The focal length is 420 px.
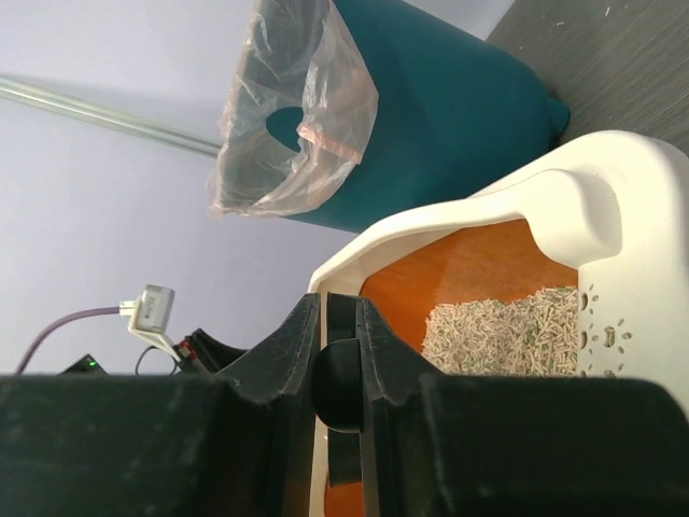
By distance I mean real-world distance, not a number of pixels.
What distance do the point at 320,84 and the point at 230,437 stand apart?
266mm

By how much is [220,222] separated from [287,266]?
170 mm

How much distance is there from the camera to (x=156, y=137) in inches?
34.51

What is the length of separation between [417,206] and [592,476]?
33.6 centimetres

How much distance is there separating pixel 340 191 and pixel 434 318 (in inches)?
8.79

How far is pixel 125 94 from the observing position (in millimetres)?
806

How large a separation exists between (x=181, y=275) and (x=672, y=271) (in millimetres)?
811

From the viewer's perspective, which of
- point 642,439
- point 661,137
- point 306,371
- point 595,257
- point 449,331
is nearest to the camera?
point 642,439

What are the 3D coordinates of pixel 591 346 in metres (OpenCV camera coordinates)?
(0.098, 0.035, 0.167)

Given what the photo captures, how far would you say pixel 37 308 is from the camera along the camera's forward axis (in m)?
0.727

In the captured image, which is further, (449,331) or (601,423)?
(449,331)

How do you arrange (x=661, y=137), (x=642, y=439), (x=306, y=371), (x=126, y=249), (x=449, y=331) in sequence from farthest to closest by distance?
(x=126, y=249), (x=449, y=331), (x=661, y=137), (x=306, y=371), (x=642, y=439)

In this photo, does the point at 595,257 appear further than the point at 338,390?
Yes

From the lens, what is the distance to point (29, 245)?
75.6cm

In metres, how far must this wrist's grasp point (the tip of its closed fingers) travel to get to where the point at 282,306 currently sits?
0.737

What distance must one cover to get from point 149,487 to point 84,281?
2.861ft

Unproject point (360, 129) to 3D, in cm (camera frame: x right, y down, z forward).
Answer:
(1.0, -8.6, 28.4)

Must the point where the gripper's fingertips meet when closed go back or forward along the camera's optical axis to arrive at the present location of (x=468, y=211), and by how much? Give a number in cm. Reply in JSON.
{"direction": "forward", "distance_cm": 8.1}

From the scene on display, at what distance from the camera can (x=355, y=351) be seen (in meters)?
0.105

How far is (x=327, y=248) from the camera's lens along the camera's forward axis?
0.947m

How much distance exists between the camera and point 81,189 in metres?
0.817

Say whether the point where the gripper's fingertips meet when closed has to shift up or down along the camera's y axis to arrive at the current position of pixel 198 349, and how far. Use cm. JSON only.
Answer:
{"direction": "down", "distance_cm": 6.7}

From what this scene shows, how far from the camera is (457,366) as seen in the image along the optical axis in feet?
1.354

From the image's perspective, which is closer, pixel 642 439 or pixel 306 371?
pixel 642 439

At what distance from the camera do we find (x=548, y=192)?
0.602 feet

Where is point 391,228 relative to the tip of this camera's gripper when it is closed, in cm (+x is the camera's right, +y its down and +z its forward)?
(3.1, -3.6, 11.6)

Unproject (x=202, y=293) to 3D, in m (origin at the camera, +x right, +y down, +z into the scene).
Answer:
(-0.281, 0.070, 0.828)
